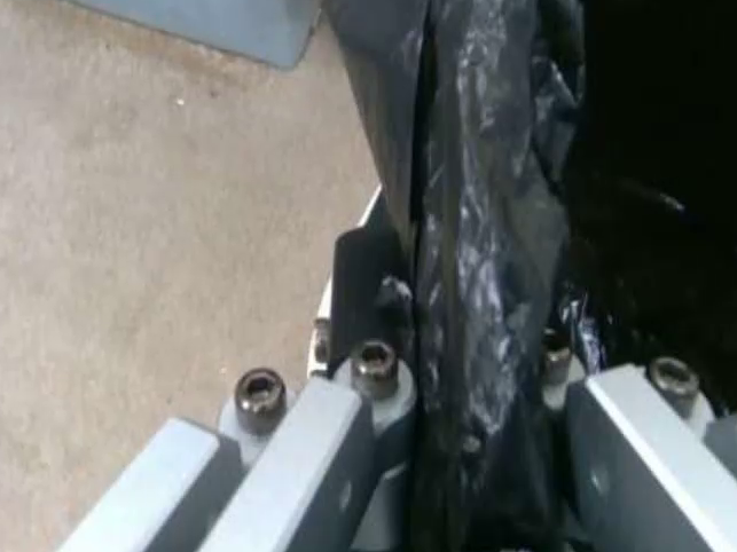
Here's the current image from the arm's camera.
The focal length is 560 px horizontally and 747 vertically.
Q: Tell me how far into the scene the surface at column 21, row 265 sits, measured from the camera.
Options: 95.0 cm | 46.0 cm | 22.3 cm
A: 46.0 cm
Q: Does the surface at column 170, row 83 appear closer to the camera than the surface at column 268, row 325 in this picture?
Options: Yes | No
A: No
Q: Given the surface at column 55, row 531 and the surface at column 132, row 209, return the one closer to the camera.
Options: the surface at column 132, row 209 | the surface at column 55, row 531
A: the surface at column 55, row 531
Q: Where along the depth axis is the surface at column 210, row 332, counting from the camera?
Options: 10.2 cm | 4.9 cm | 21.3 cm | 44.6 cm
A: 44.6 cm
Q: Check whether the distance from the camera to the surface at column 267, row 156 exceeds 39 cm.
Options: No | Yes
A: Yes
